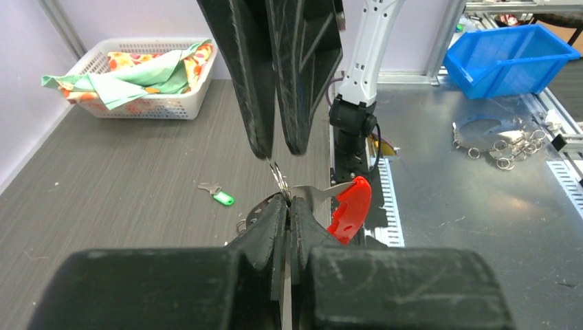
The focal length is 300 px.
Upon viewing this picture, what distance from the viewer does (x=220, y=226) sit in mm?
566

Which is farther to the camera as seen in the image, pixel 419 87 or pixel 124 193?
pixel 419 87

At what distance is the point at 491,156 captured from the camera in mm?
649

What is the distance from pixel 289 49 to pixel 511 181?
0.668 m

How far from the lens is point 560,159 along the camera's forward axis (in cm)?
64.1

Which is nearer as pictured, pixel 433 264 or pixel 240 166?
pixel 433 264

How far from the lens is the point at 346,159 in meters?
0.648

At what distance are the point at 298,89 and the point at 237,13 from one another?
0.043 meters

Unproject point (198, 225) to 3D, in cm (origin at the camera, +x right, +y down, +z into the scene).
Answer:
(-17.8, 11.3, 56.7)

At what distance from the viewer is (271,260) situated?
0.071 metres

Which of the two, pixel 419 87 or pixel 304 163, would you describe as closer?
pixel 304 163

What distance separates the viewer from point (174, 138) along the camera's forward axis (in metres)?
0.723

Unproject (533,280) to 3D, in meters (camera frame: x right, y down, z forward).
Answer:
(0.396, 0.186, 0.480)

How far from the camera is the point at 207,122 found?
75.6 cm

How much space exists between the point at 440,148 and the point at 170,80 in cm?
66.4

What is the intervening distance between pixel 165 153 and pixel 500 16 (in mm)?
1314

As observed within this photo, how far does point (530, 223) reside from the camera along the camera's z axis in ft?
1.789

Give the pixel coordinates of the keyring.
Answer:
[222, 198]
